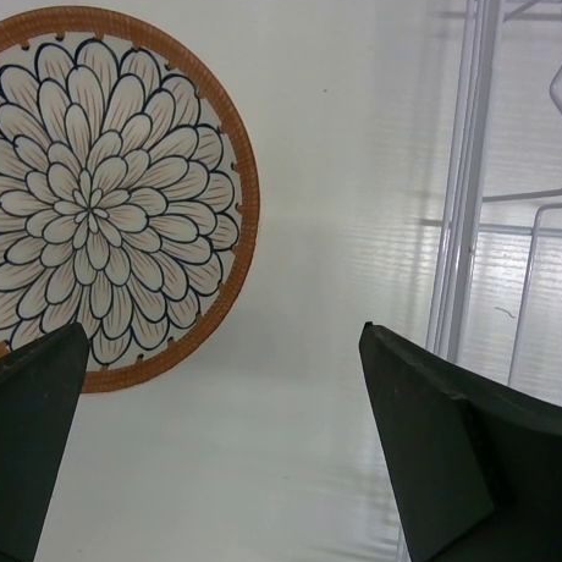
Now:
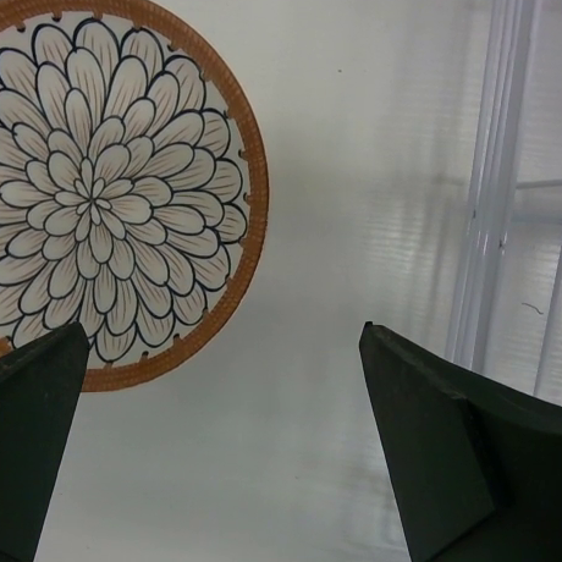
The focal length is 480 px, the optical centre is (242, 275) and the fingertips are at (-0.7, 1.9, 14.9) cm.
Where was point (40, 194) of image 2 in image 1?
[40, 204]
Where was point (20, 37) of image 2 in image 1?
[24, 54]
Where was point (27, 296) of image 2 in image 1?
[25, 301]
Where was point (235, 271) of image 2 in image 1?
[227, 277]
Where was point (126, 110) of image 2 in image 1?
[124, 125]
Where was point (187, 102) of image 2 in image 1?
[182, 117]
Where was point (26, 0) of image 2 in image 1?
[31, 21]
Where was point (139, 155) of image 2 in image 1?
[136, 167]
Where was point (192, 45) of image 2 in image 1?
[188, 65]
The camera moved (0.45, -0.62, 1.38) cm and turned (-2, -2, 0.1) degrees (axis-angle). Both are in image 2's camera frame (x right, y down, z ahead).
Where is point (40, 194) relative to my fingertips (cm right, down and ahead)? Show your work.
Same point in image 1: (40, 204)
Lens distortion: small
Corrected for the turn = (40, 204) rotated by (2, 2, -0.1) degrees = (58, 188)
Disparity in x = 58 − 40 = 18 px
Pixels from centre = 58 − 242 = -184 px
Depth = (focal length × move right − pixels from centre × move ahead) / disparity = (480 × 0.45 − (-184) × 1.38) / 18 = (216 − (-253.92)) / 18 = 469.92 / 18 = 26.1 cm
Right of the camera = (x − centre x) × depth / focal length = (40 − 242) × 26.1 / 480 = -11.0 cm
Down from the camera = (y − centre y) × depth / focal length = (194 − 275) × 26.1 / 480 = -4.4 cm
From the fingertips = (right, down, depth) − fingertips = (-11.0, -4.4, 26.1) − (-0.7, 1.9, 14.9) = (-10.3, -6.3, 11.2) cm
Would the fingertips close on that exact spot? no
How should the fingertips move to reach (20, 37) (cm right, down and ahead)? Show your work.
Same point in image 1: (24, 54)
Lens distortion: small
Corrected for the turn = (24, 54) rotated by (2, 2, -0.1) degrees = (40, 37)
Disparity in x = 40 − 20 = 20 px
Pixels from centre = 40 − 242 = -202 px
Depth = (focal length × move right − pixels from centre × move ahead) / disparity = (480 × 0.45 − (-202) × 1.38) / 20 = (216 − (-278.76)) / 20 = 494.76 / 20 = 24.7 cm
Right of the camera ≈ -11.7 cm
Down from the camera ≈ -12.4 cm
From the fingertips = (right, down, depth) − fingertips = (-11.7, -12.4, 24.7) − (-0.7, 1.9, 14.9) = (-11.0, -14.3, 9.8) cm
Would the fingertips close on that exact spot? no
